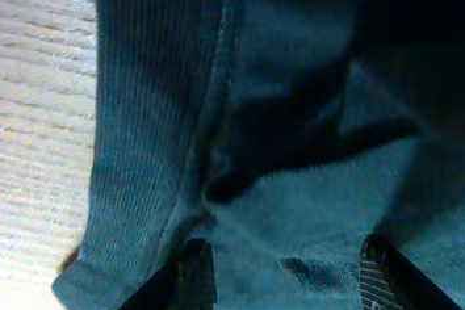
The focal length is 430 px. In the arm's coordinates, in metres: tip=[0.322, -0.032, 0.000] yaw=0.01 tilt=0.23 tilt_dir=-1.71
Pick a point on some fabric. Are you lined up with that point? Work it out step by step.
Fabric: pixel (402, 44)
Where the gripper would land: (284, 230)
Gap right in the picture ~ 0.020 m
Gap up in the picture ~ 0.051 m
Picture right, in the arm's axes = (cos(yaw), sin(yaw)) = (cos(0.01), sin(0.01)) = (1.000, 0.010)
Picture up, in the arm's axes = (-sin(yaw), cos(yaw)) = (-0.010, 1.000)
Move = gap right * picture right + gap up * picture up = 0.020 * (1.000, 0.010) + 0.051 * (-0.010, 1.000) = (0.019, 0.051) m
Goal = tip + move = (0.322, -0.032) + (0.019, 0.051) = (0.341, 0.019) m
Length of the move = sqrt(0.019**2 + 0.051**2) = 0.054 m
Lined up (within 0.02 m)? 0.054 >= 0.02, so no
